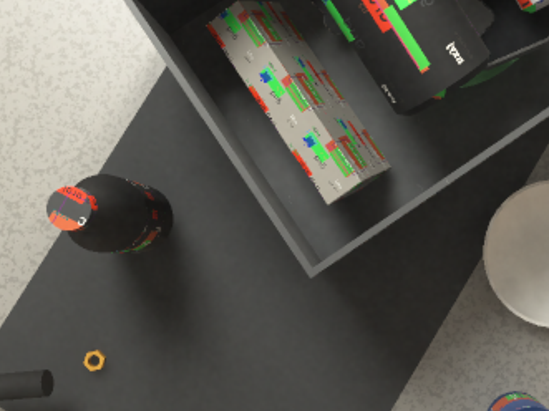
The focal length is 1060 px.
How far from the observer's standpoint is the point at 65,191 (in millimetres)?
736

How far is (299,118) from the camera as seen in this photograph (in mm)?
863

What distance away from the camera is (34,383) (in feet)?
2.93

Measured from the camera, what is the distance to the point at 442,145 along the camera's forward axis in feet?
3.10

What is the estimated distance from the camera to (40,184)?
3.198ft

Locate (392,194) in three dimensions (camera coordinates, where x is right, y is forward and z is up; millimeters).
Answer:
(106, 945, 10)

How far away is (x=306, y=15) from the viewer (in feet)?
3.15

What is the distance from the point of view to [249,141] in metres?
0.96

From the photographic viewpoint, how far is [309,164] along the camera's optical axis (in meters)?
0.87

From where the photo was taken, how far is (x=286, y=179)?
3.129 feet
